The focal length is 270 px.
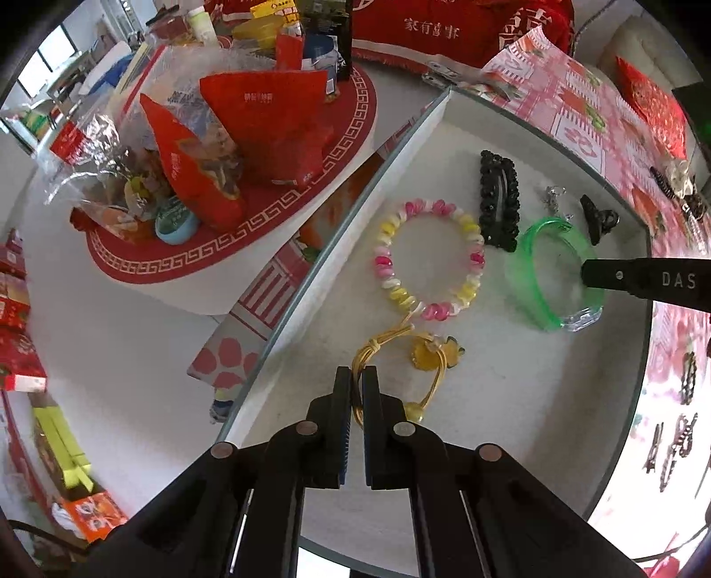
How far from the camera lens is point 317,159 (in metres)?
0.361

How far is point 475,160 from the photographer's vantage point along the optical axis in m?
0.166

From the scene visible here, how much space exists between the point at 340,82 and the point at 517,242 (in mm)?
563

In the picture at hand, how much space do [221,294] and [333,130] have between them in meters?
0.331

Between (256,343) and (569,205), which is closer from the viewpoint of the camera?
(256,343)

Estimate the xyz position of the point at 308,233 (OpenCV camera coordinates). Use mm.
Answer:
(-26, -36, 136)

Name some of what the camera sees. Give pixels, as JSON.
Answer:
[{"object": "yellow hair tie", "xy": [400, 356]}]

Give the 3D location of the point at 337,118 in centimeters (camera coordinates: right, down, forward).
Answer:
(-3.8, -34.3, 42.4)

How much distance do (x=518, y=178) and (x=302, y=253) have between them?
164 mm

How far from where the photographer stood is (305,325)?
134 mm

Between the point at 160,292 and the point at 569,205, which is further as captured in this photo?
the point at 160,292

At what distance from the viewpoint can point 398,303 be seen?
13.8 centimetres

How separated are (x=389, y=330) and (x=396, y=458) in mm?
74

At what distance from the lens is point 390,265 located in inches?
5.57

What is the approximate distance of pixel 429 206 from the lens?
15.0 cm

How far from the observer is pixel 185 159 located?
9.14 inches

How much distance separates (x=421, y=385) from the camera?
13.0cm

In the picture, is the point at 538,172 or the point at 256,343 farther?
the point at 538,172
